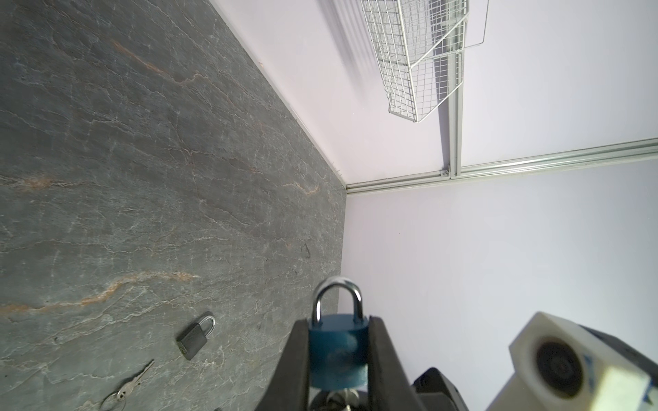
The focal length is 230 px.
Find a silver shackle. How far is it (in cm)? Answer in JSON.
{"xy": [334, 281], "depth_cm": 9.1}
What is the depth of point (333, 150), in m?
0.772
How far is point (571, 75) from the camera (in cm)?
47.8
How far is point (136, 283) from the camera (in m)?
0.265
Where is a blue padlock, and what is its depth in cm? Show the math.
Location: (337, 331)
Opposite edges: (309, 333), (367, 333)
Size in the image = 367 - 309 = 58 px
True size ≈ 2.1 cm
Distance = focal length * true size / size in the image = 230 * 2.1 / 58 = 8.3 cm
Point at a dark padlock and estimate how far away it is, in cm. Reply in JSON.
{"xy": [193, 338], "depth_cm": 30.9}
